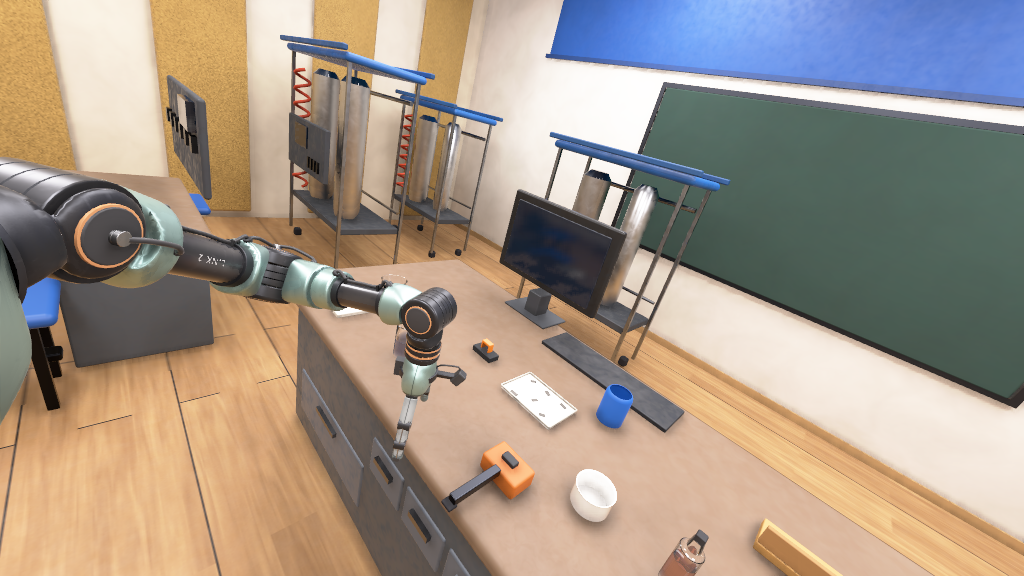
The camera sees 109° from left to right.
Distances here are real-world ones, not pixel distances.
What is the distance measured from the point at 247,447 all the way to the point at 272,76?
3661 mm

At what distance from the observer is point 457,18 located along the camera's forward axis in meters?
4.591

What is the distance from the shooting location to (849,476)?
101.77 inches

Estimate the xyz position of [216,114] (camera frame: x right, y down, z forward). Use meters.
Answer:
(-2.770, -1.627, 3.463)

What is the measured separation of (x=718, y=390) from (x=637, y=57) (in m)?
3.206

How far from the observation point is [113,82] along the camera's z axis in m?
3.007

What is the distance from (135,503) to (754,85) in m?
4.464

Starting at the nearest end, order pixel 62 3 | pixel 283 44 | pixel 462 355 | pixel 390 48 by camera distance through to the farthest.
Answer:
pixel 462 355 → pixel 62 3 → pixel 283 44 → pixel 390 48

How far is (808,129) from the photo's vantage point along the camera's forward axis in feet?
9.078

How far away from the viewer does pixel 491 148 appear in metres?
5.127

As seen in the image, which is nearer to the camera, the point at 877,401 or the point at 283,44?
the point at 877,401

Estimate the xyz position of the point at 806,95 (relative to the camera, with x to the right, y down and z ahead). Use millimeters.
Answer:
(2218, -1449, 2781)

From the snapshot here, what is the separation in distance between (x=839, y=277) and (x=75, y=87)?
6.036 meters

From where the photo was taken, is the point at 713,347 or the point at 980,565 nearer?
the point at 980,565

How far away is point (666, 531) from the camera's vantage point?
0.917 metres

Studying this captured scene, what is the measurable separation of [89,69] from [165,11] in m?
0.737

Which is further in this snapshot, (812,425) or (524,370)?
(812,425)

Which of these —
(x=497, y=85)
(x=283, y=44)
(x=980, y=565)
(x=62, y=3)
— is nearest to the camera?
(x=980, y=565)

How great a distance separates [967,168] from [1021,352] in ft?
3.780

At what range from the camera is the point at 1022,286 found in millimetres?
2185

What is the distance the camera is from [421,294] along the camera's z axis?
0.589 m

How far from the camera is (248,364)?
6.990ft

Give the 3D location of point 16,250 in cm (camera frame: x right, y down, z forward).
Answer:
(-36.7, -2.8, 27.3)
